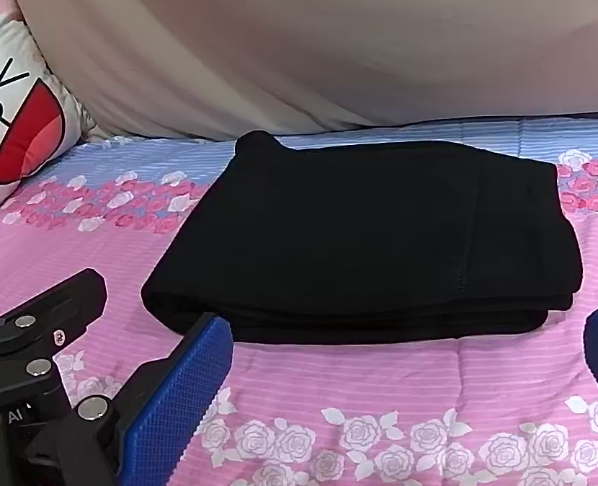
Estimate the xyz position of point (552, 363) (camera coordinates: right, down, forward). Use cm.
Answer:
(14.9, 7.9, 23.3)

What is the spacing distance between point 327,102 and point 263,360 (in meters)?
0.318

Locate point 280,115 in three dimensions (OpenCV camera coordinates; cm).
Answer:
(-2.6, -15.9, 54.3)

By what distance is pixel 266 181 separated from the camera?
37.6 centimetres

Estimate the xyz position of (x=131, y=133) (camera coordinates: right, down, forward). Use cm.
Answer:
(-28.0, -16.6, 67.5)

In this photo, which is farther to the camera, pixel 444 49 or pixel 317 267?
pixel 444 49

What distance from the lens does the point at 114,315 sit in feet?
1.188

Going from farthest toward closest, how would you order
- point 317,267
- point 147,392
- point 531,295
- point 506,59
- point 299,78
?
point 299,78 → point 506,59 → point 317,267 → point 531,295 → point 147,392

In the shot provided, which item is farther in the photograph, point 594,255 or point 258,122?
point 258,122

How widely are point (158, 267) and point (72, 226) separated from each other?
10.74 inches

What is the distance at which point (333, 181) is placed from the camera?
1.169ft

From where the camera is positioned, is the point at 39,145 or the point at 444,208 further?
the point at 39,145

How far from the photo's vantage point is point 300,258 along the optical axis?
294mm

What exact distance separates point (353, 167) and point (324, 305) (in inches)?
5.73

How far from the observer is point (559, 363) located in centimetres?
23.1

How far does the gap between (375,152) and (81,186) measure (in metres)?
0.455

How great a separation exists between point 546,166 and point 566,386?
195 mm

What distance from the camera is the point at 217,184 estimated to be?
15.17 inches

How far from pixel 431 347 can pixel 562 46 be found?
304 mm

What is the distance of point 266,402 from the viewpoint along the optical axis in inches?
10.55

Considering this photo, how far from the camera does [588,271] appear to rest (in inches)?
10.98

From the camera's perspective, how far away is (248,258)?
0.999ft

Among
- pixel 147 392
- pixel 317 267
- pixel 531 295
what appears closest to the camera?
pixel 147 392
